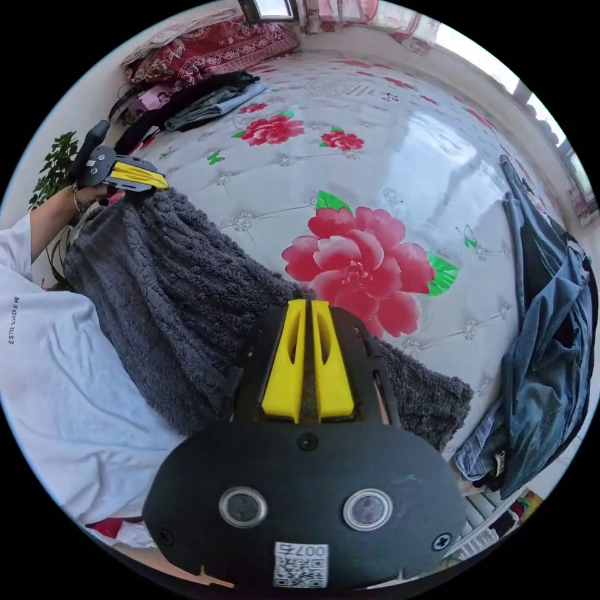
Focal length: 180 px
> The spot at pixel (x=330, y=375) and the spot at pixel (x=370, y=257): which is further from the camera?
The spot at pixel (x=370, y=257) is farther.
> Between the spot at pixel (x=448, y=332) and the spot at pixel (x=406, y=167), what's closest to the camera?
The spot at pixel (x=448, y=332) is closest.
> does the spot at pixel (x=399, y=212) sit further than 10 centimeters away from the lens
(yes/no)
yes
